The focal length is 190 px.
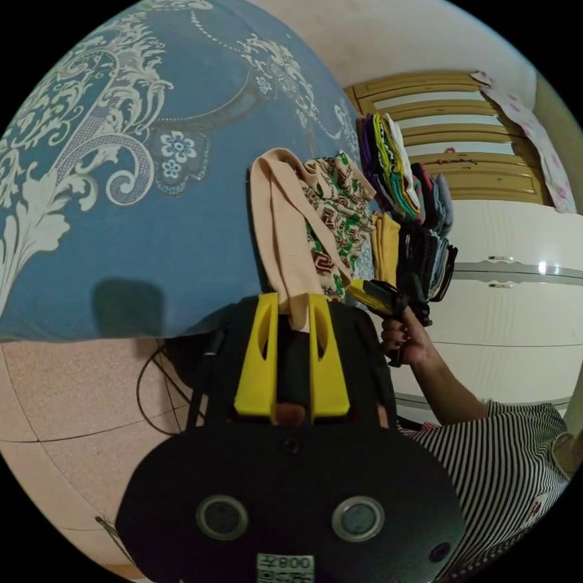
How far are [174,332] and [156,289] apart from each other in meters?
0.05

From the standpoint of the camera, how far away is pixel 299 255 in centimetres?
25.2

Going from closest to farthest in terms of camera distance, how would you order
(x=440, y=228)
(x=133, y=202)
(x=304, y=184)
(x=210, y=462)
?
(x=210, y=462) < (x=133, y=202) < (x=304, y=184) < (x=440, y=228)

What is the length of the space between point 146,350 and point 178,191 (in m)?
0.65

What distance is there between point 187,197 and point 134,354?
649mm

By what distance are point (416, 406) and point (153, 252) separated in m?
2.09

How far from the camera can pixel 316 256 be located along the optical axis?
29.9 cm

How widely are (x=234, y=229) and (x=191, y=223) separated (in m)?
0.05

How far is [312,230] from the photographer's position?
285 millimetres

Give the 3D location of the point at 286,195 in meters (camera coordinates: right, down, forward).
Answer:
(-0.007, -0.132, 0.242)

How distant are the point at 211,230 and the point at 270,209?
0.09m

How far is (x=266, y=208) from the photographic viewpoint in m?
0.23

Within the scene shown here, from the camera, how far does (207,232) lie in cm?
17.9

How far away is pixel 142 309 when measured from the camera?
0.428 feet

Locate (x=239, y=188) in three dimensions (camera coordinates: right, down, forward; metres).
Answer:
(-0.063, -0.126, 0.208)

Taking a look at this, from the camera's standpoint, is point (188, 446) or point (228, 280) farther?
point (228, 280)

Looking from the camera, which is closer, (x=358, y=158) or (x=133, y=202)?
(x=133, y=202)

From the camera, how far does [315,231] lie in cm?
28.7

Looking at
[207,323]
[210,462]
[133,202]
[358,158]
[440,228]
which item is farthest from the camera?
[440,228]

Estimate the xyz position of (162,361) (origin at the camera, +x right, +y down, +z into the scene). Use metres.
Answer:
(-0.489, 0.258, 0.582)

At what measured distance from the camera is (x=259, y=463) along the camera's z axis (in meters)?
0.04

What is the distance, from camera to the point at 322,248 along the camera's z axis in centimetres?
30.2

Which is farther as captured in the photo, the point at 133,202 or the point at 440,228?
the point at 440,228
